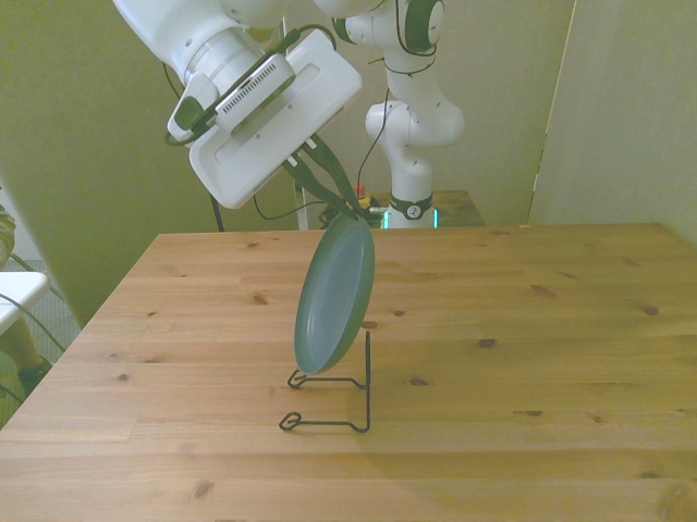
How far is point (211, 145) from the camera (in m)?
0.440
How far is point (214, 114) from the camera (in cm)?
42.9
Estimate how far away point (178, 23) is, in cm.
40.6
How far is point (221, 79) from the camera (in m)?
0.411
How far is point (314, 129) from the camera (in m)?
0.471
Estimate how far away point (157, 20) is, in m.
0.405
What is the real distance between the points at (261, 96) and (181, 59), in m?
0.082
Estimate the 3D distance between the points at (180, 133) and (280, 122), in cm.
10.0
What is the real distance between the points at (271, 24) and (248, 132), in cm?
14.2
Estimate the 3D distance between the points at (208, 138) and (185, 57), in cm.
7.8
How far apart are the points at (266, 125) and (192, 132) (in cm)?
7.4
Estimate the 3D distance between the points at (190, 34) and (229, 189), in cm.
15.1
